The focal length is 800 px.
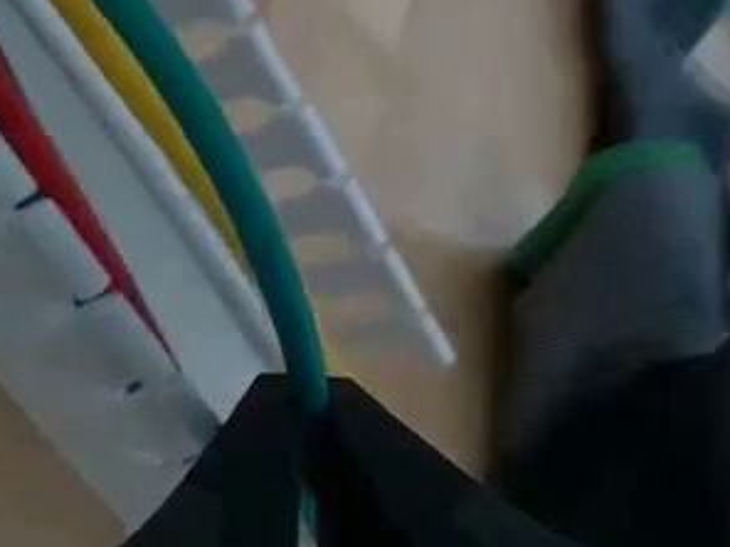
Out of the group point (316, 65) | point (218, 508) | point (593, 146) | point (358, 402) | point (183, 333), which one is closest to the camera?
point (218, 508)

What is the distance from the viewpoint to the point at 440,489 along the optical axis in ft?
0.24

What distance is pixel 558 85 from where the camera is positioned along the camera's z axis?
0.26 m

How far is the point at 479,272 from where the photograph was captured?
224 mm

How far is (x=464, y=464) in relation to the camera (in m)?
0.22

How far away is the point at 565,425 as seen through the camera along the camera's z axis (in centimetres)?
22.4

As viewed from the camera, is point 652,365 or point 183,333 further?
point 652,365

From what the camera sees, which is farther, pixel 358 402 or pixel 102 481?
pixel 102 481

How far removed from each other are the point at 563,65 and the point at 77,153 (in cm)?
17.9

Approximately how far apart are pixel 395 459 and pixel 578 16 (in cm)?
23.0

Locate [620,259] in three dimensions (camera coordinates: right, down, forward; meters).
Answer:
(0.062, -0.003, 0.214)

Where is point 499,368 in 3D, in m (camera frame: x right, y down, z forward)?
(0.035, 0.026, 0.230)

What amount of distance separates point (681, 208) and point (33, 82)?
0.15 meters

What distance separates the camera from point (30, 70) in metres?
0.12

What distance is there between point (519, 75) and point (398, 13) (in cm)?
5.5

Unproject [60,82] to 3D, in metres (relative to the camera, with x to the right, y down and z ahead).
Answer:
(-0.051, -0.032, 0.128)

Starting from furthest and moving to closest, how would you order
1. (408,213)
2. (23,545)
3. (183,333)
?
(408,213)
(183,333)
(23,545)

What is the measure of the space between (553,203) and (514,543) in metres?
0.20

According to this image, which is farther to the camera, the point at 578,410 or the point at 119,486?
the point at 578,410

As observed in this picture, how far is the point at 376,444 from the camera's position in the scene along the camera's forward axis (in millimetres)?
81

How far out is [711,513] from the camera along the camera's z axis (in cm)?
22.1

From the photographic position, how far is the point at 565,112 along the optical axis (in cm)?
26.5

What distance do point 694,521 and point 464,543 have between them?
0.18 meters
